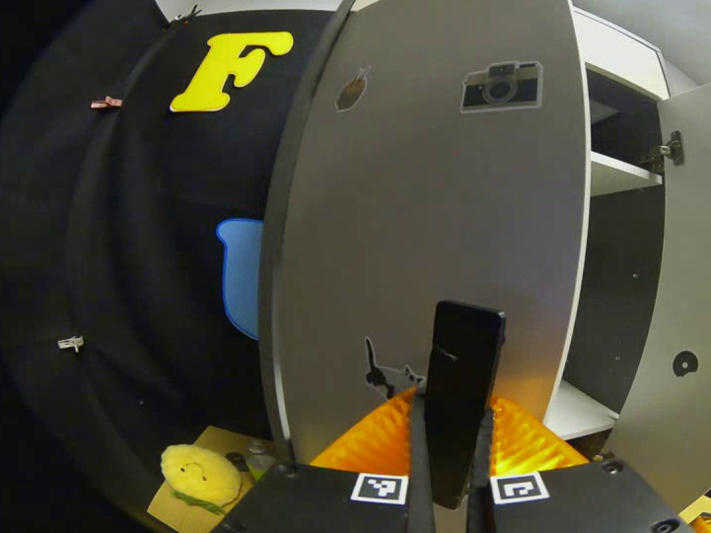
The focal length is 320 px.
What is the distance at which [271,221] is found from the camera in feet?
0.959

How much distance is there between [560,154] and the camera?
105 mm

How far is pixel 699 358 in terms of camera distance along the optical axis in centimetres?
19.1

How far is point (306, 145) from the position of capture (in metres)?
0.276

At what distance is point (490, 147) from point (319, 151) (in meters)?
0.164

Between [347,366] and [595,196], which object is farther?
[595,196]

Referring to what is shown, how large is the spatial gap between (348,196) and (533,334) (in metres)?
0.155

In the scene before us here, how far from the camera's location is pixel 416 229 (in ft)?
0.534

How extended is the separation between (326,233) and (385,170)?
76 mm

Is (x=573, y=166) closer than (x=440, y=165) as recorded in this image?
Yes

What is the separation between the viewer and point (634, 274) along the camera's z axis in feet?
1.145

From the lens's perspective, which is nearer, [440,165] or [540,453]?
[540,453]

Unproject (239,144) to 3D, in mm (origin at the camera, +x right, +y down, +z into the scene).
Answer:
(-292, -310, 661)

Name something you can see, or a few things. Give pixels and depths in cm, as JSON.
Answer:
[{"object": "door handle", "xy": [461, 381], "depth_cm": 10.3}]

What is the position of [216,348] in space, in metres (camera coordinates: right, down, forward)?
(-0.359, 0.228, 0.716)

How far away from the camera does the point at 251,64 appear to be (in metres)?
0.650

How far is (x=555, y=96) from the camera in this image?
10.3cm

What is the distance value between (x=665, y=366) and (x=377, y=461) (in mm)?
441
